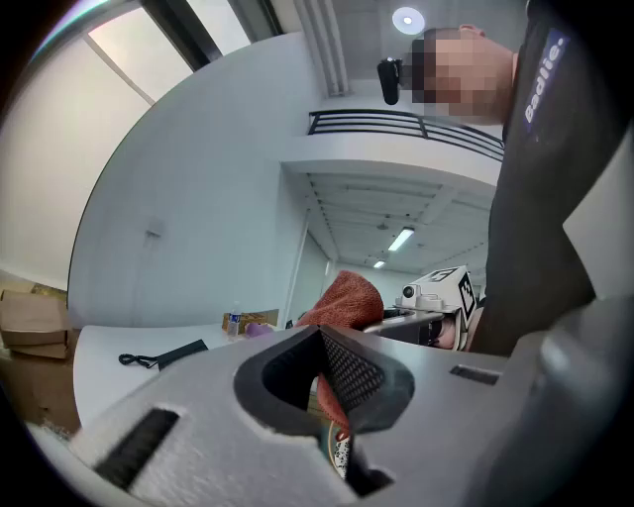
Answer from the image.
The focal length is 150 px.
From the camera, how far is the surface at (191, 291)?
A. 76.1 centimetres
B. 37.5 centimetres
A. 76.1 centimetres
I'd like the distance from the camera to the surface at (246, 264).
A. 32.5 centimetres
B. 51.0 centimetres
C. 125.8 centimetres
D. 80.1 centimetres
C. 125.8 centimetres
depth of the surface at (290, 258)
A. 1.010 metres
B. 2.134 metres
B. 2.134 metres
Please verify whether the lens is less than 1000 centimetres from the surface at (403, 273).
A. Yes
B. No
A. Yes
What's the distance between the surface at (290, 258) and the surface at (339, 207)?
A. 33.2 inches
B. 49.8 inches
B. 49.8 inches
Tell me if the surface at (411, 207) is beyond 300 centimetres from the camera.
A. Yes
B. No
B. No
